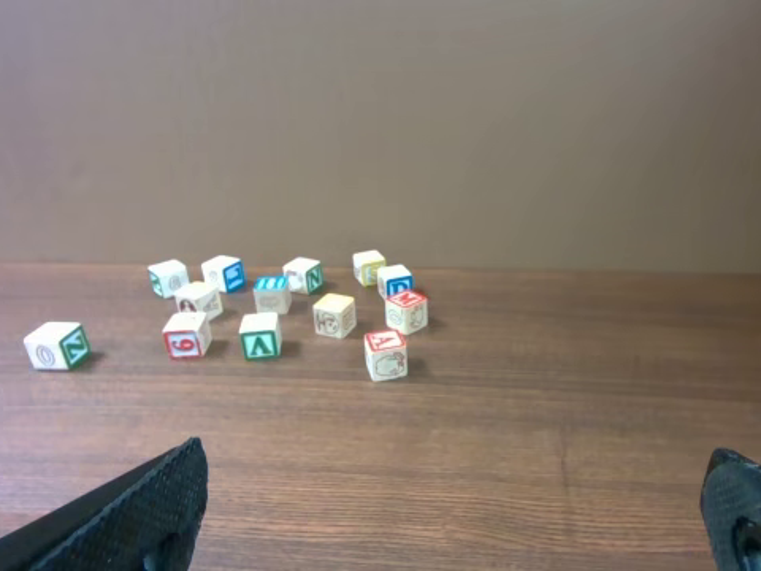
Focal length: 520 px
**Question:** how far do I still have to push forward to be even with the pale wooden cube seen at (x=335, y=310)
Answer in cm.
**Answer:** Estimated 35.4cm.

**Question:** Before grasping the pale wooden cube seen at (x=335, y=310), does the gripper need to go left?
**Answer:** yes

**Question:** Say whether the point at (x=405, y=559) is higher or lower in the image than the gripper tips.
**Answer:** The point at (x=405, y=559) is lower in the image.

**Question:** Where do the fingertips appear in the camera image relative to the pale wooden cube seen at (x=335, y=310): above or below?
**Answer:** The fingertips appear below the pale wooden cube seen at (x=335, y=310) in the camera image.

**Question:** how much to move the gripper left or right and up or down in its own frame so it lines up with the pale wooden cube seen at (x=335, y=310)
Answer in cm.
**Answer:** It's 11.4cm to the left and 15.0cm down in the gripper's frame.

